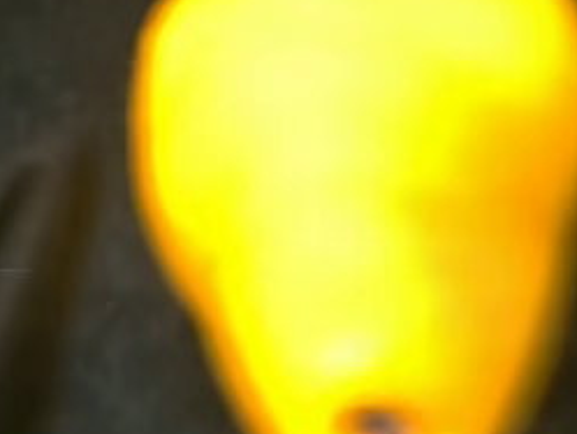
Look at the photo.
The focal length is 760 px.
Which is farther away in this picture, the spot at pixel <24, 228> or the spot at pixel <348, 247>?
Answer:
the spot at pixel <24, 228>
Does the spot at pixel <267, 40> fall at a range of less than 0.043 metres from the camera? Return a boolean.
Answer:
false
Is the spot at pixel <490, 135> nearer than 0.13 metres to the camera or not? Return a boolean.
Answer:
true
